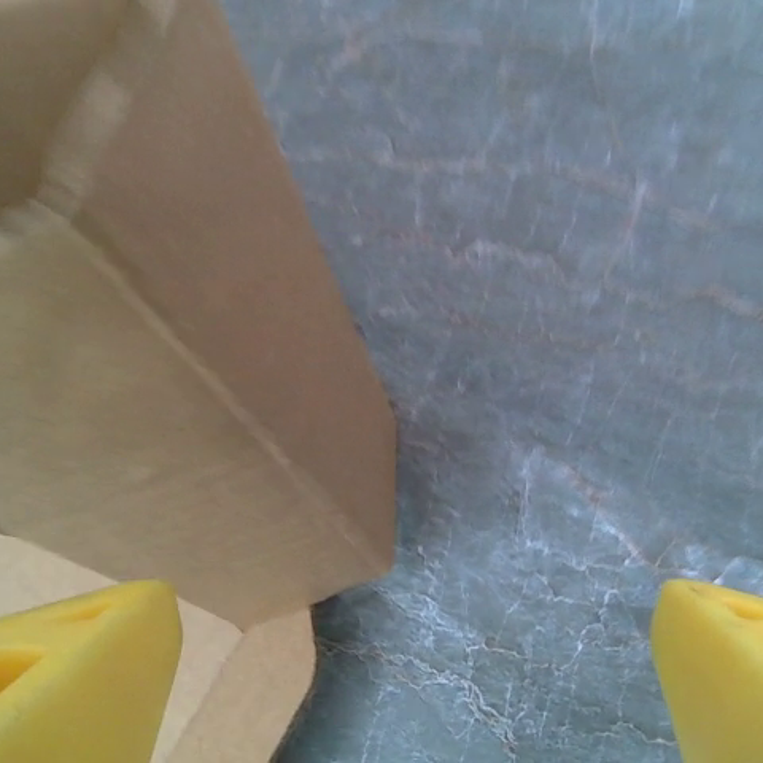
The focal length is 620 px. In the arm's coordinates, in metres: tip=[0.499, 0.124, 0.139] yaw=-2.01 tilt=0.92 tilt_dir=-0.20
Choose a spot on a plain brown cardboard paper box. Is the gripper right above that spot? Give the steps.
Plain brown cardboard paper box: at (132, 361)
Going straight down, the gripper lands at: (521, 637)
Error right in the picture ~ -0.034 m
Error up in the picture ~ 0.033 m
Picture right, in the arm's axes = (cos(yaw), sin(yaw)) = (cos(-2.01), sin(-2.01)) = (-0.425, -0.905)
Picture up, in the arm's axes = (-sin(yaw), cos(yaw)) = (0.905, -0.425)
Move = error right * picture right + error up * picture up = -0.034 * (-0.425, -0.905) + 0.033 * (0.905, -0.425) = (0.044, 0.017) m
New position = tip + move = (0.499, 0.124) + (0.044, 0.017) = (0.543, 0.141) m
Length of the move = sqrt(0.044**2 + 0.017**2) = 0.047 m
Lined up (within 0.02 m)? 0.047 >= 0.02, so no
